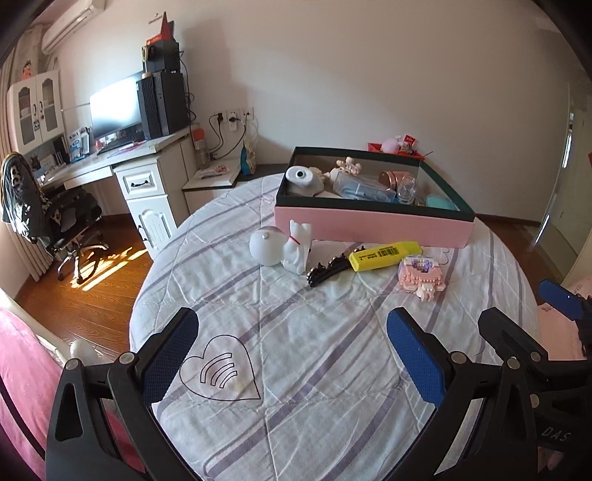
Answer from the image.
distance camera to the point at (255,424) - 12 centimetres.
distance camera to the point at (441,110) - 114 centimetres.
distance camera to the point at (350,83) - 111 centimetres.
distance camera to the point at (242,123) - 126 centimetres.
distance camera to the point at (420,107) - 115 centimetres.
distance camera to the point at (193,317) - 10 centimetres.
